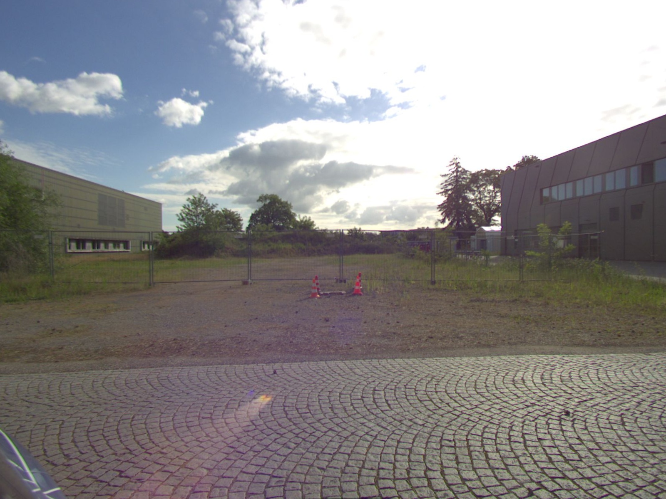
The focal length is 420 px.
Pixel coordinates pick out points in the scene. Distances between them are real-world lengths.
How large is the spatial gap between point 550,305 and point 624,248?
27.6 m

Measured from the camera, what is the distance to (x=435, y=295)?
12.1 metres

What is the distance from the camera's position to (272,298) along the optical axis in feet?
38.6

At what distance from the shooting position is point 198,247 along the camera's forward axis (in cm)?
5275

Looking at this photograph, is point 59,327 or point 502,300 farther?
point 502,300

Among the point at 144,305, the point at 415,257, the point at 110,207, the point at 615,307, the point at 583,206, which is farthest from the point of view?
the point at 110,207

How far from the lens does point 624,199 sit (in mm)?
31349

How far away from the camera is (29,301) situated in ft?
39.4

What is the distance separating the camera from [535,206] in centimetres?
4398

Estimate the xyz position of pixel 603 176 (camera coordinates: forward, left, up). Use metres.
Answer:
(33.96, -22.66, 5.93)

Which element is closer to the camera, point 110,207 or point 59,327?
point 59,327

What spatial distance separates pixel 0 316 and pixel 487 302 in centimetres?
1131

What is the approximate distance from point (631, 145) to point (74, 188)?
5975 cm

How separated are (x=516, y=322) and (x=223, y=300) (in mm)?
7565

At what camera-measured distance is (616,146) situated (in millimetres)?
32112

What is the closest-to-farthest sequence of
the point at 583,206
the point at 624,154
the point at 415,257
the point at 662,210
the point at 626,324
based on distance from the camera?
the point at 626,324, the point at 662,210, the point at 624,154, the point at 583,206, the point at 415,257

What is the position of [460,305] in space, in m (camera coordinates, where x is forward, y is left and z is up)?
(9.96, -3.09, -1.33)

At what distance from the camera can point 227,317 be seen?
29.0ft

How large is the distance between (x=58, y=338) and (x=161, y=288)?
8181 mm

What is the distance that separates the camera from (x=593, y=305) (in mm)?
9799

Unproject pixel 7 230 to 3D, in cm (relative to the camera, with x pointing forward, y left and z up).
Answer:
(1811, 1378, 76)

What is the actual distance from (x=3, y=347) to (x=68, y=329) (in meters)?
1.41

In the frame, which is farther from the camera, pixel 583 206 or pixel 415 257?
pixel 415 257
